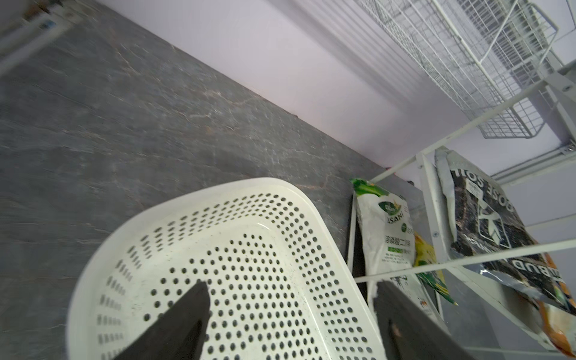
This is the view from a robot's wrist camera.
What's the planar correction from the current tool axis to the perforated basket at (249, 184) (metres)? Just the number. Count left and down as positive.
(+0.048, +0.026)

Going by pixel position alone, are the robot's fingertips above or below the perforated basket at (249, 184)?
below

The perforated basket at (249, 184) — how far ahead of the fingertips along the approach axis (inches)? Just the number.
5.8

